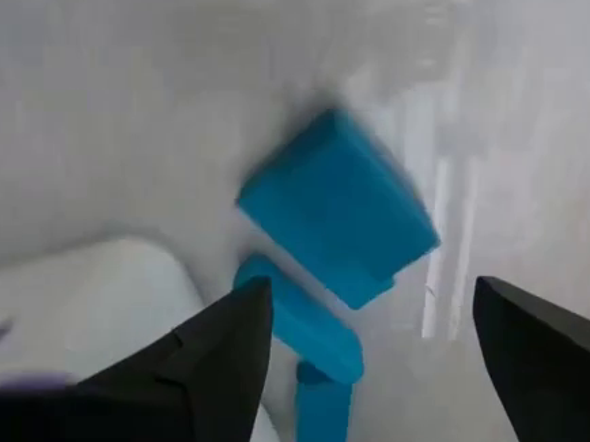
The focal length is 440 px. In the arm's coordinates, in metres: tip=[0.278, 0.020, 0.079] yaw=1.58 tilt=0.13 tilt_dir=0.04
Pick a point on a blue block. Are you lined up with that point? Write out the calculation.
Blue block: at (340, 226)
Going straight down, the gripper lands at: (356, 202)
Error right in the picture ≈ -0.005 m
Error up in the picture ≈ -0.011 m
Picture right, in the arm's axes = (cos(yaw), sin(yaw)) = (cos(1.58), sin(1.58)) = (-0.009, 1.000)
Picture up, in the arm's axes = (-sin(yaw), cos(yaw)) = (-1.000, -0.009)
Move = error right × picture right + error up × picture up = -0.005 × (-0.009, 1.000) + (-0.011) × (-1.000, -0.009) = (0.011, -0.005) m
New position = tip + move = (0.278, 0.020) + (0.011, -0.005) = (0.289, 0.015) m
Distance to move = √(0.011² + (-0.005)²) = 0.012 m
Lined up (within 0.02 m)? 0.012 < 0.02, so yes
